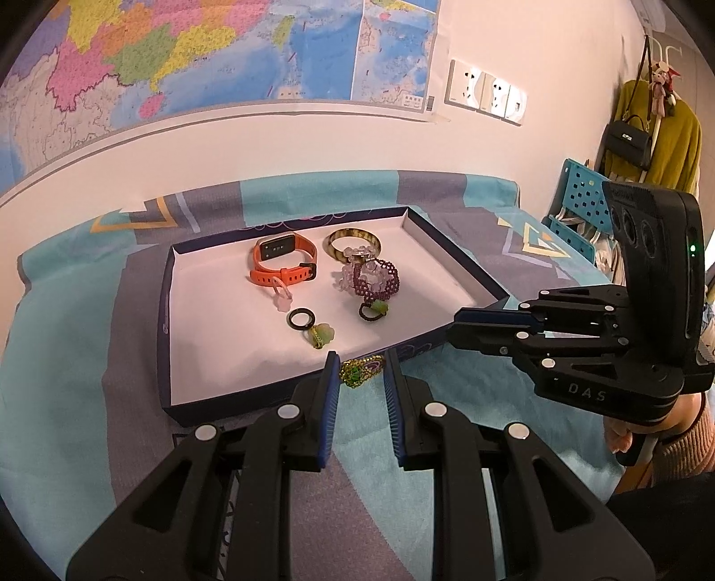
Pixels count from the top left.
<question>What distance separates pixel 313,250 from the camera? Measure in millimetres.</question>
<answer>From where the picture was taken, pixel 313,250 is about 279 millimetres away.</answer>
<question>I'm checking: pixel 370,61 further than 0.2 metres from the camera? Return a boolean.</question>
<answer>True</answer>
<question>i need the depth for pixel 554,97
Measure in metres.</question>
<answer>The range from the camera to pixel 554,97 is 0.451 metres.</answer>
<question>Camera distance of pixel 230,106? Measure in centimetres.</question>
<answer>Along the camera's viewing axis, pixel 230,106 is 26.5 centimetres out.</answer>
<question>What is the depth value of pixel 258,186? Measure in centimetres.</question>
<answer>Pixel 258,186 sits 34.3 centimetres from the camera.</answer>
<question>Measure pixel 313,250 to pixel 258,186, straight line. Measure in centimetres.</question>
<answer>The direct distance between pixel 313,250 and pixel 258,186 works out to 15.1 centimetres.</answer>
